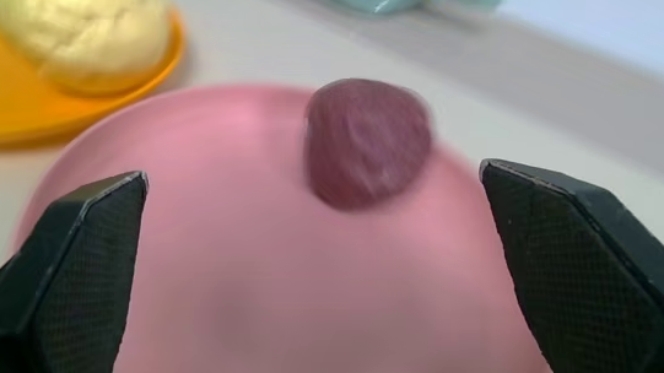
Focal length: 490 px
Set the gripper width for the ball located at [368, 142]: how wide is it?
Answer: 5.5cm.
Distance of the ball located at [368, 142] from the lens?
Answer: 19.5cm.
